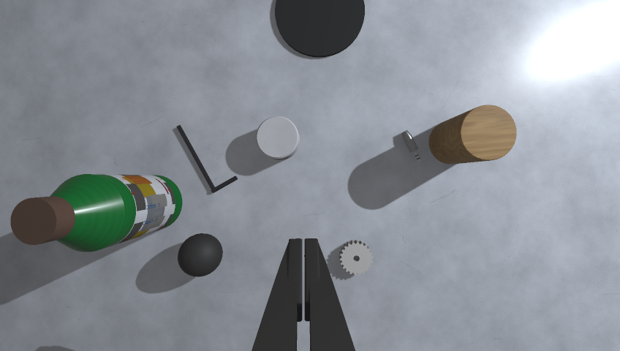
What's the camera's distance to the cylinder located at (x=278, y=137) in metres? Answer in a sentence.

The camera is separated from the cylinder located at (x=278, y=137) by 0.267 meters.

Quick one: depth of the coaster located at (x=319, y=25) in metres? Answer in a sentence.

The coaster located at (x=319, y=25) is at a depth of 0.288 meters.

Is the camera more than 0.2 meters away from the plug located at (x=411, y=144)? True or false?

True

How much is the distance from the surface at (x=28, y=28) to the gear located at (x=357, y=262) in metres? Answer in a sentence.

The straight-line distance between the surface at (x=28, y=28) and the gear located at (x=357, y=262) is 0.450 meters.

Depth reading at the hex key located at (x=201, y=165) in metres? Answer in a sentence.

The distance between the lens and the hex key located at (x=201, y=165) is 0.290 meters.

